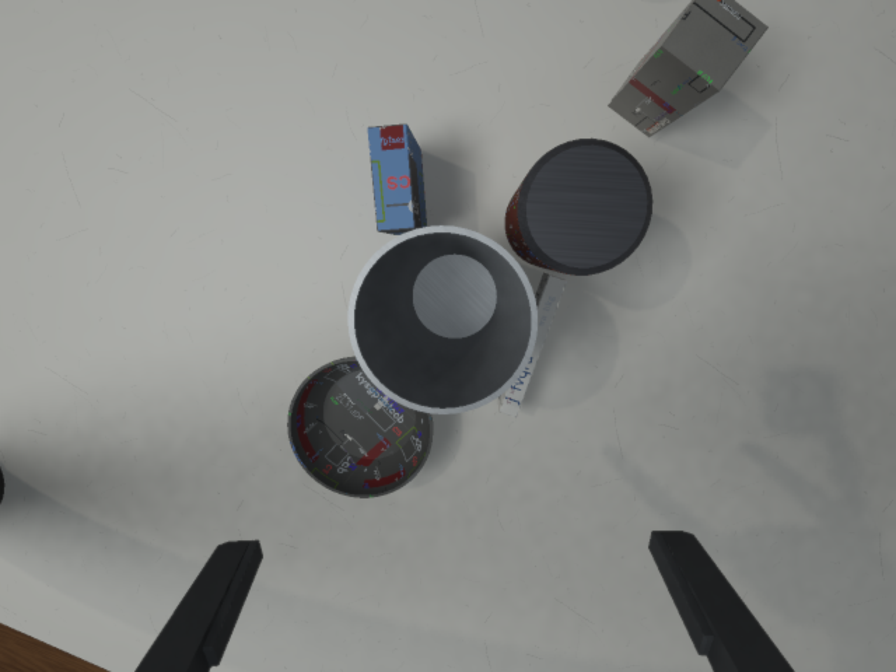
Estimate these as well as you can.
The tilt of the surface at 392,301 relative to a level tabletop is 84 deg.
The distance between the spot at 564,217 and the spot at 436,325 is 15.7 cm.
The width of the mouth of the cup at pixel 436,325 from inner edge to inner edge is 8.6 cm.
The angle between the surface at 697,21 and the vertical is 90 deg.
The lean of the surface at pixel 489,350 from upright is 6 deg.
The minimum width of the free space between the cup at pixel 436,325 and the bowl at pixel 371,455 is 2.0 cm.
